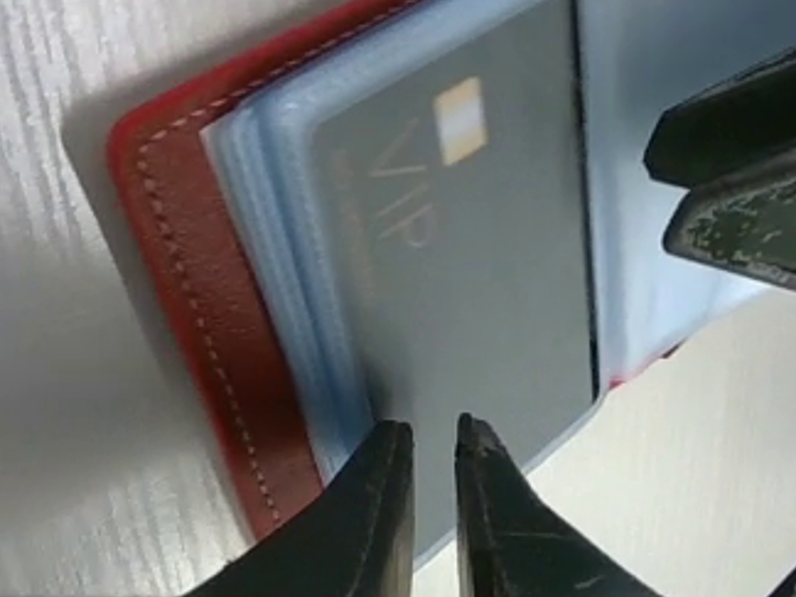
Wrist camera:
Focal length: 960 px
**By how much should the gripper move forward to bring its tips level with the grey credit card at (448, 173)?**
2.5 centimeters

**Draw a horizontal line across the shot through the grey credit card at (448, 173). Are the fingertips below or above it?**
below

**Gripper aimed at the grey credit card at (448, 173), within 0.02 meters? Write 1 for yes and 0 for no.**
0

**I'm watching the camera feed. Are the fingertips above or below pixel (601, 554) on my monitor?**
above

